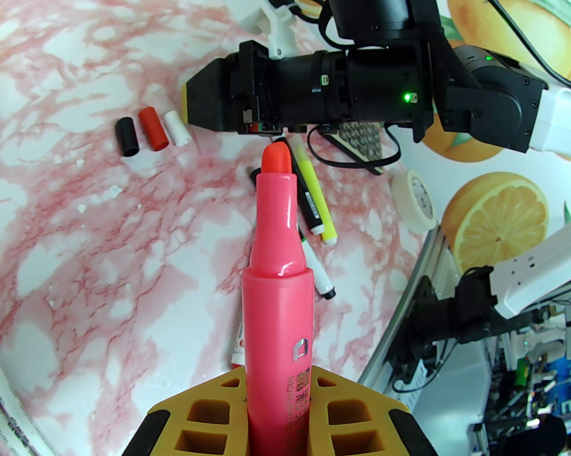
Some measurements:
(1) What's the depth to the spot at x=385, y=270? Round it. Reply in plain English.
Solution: Maybe 40 cm.
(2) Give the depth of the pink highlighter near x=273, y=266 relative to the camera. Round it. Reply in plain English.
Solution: I'd estimate 5 cm.
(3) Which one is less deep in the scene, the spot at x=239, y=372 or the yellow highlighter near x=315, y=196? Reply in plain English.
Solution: Going with the spot at x=239, y=372.
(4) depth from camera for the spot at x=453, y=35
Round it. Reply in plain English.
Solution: The depth is 42 cm.
